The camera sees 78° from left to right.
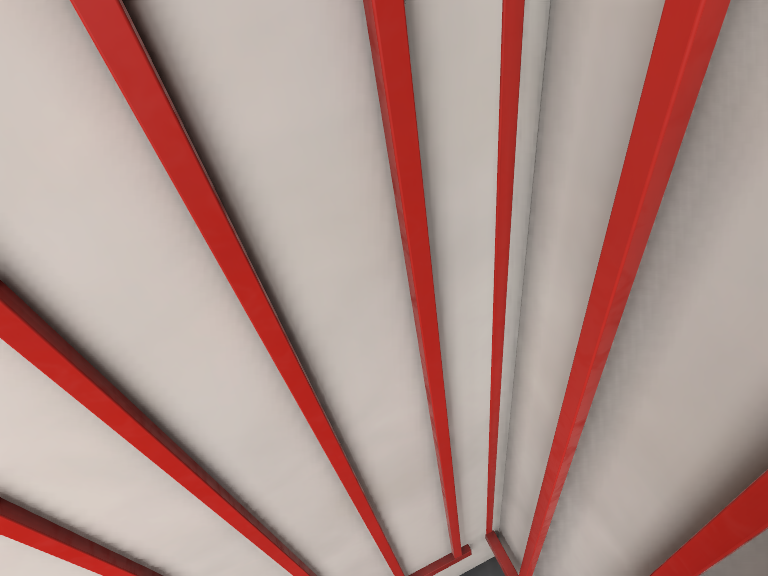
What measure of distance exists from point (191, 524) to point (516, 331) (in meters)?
0.52

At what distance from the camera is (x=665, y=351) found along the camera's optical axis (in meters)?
0.40

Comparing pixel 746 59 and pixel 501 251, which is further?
pixel 501 251

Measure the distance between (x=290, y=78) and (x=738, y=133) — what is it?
276mm

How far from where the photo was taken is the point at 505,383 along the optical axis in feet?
2.48

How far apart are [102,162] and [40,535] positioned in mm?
439

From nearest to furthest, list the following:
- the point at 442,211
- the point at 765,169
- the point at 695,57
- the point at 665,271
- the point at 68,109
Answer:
the point at 695,57 → the point at 765,169 → the point at 68,109 → the point at 665,271 → the point at 442,211

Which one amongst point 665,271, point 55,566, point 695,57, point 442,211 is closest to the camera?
point 695,57

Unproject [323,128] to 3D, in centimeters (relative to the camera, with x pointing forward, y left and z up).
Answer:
(35.8, 4.5, 12.0)

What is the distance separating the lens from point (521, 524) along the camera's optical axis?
1083mm

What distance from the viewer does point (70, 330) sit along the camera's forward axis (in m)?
0.38

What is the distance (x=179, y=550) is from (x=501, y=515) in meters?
0.84

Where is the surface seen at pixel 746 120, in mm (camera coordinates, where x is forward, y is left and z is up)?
(263, -200, 92)

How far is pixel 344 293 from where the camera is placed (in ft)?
1.58

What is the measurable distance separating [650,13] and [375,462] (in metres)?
0.67

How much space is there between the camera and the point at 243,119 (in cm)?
33.0

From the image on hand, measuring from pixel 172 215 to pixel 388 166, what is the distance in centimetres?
17.5

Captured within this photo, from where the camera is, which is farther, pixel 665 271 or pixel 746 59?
pixel 665 271

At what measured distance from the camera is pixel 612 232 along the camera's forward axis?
0.34 m

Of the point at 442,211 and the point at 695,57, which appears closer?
the point at 695,57

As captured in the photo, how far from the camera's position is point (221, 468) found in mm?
596

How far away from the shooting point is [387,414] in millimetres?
673

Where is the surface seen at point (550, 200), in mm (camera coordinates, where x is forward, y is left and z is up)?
(471, -164, 86)
